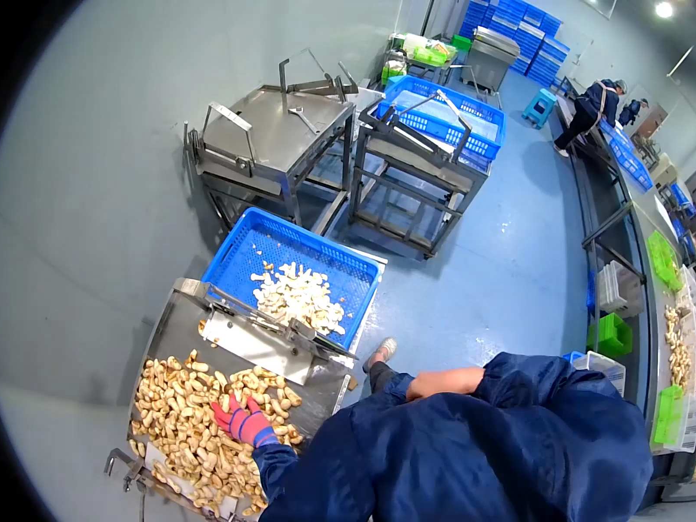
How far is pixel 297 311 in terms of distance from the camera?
0.82 metres

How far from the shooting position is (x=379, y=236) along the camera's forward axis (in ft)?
5.23

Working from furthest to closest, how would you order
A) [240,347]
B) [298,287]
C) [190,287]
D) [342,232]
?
1. [342,232]
2. [298,287]
3. [240,347]
4. [190,287]

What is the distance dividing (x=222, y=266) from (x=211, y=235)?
0.51 m

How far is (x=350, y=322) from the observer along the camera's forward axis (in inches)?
35.02

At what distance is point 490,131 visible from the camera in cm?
111.7

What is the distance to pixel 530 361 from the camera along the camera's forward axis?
292 millimetres

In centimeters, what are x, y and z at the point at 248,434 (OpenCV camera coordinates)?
(-24.2, 38.3, 48.5)

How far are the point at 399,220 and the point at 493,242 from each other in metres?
0.71

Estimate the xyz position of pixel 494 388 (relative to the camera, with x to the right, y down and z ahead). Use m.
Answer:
(0.189, 0.169, 0.287)

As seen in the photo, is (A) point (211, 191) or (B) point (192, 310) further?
(A) point (211, 191)

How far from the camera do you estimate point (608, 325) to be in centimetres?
111.8

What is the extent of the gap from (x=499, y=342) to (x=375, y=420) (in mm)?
1418

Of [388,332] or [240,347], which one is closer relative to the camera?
[240,347]

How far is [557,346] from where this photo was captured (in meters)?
1.31

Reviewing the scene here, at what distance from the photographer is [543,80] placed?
15.510ft

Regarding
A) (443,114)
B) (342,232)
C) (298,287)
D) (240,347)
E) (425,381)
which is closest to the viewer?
(425,381)

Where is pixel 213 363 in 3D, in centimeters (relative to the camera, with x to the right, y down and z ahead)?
(-37.0, 26.3, 61.4)

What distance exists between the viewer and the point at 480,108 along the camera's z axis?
1.14m

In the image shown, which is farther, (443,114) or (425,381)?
(443,114)

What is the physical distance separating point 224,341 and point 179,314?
0.588ft

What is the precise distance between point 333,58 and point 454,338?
86.23 inches

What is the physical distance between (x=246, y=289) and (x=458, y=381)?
803 mm
